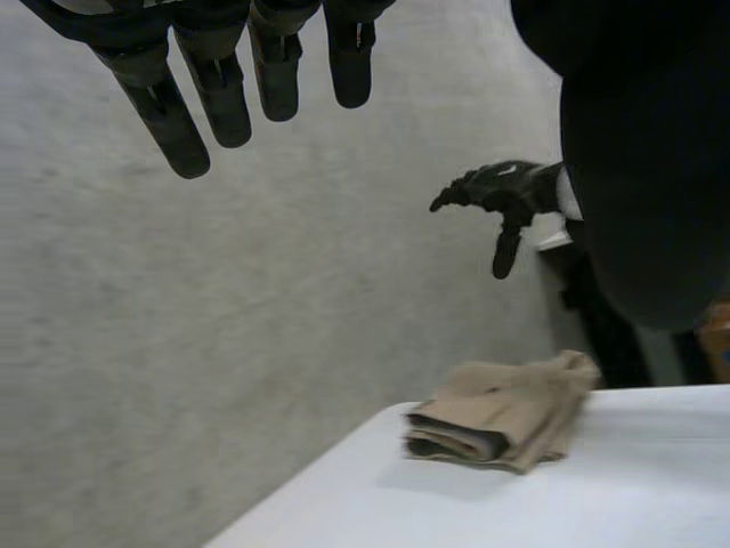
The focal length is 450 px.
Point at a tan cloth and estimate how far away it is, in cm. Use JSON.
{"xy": [508, 416], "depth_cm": 56.3}
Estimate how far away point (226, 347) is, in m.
0.740
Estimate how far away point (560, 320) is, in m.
1.701
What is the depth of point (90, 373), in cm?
59.7
